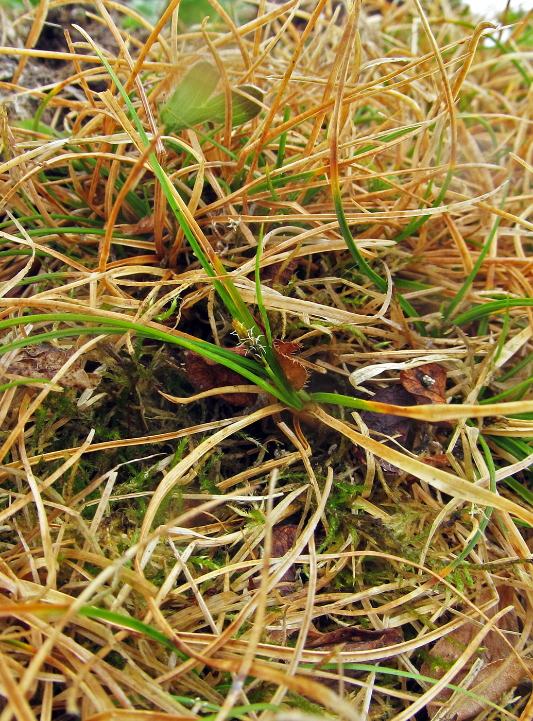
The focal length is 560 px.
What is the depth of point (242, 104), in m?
0.15
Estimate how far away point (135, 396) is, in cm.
15.0
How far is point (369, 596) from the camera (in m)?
0.13
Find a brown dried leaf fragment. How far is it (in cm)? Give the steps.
Pixel: (356, 639)
Endpoints: (306, 643), (402, 636)
Size in pixels = sqrt((402 - 306)^2 + (643 - 636)^2) = 96 px
True size: about 2.2 cm
Depth = focal length * true size / size in pixels = 560 * 2.2 / 96 = 12.8 cm
